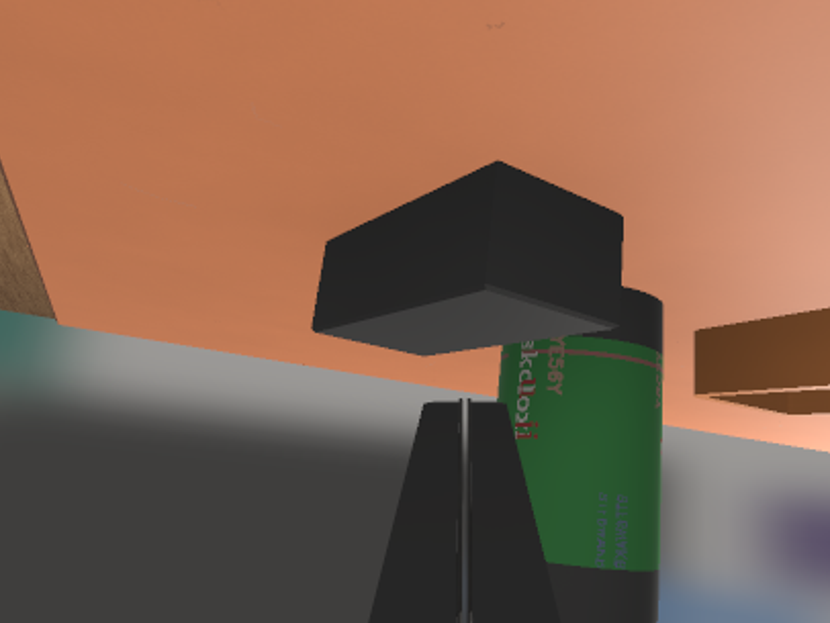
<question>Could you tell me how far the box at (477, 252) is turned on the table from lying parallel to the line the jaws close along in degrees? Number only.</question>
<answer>53</answer>
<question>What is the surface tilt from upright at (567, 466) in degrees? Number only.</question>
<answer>0</answer>
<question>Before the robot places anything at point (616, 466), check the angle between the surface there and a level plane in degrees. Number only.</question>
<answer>90</answer>
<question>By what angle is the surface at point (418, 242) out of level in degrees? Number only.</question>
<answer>90</answer>
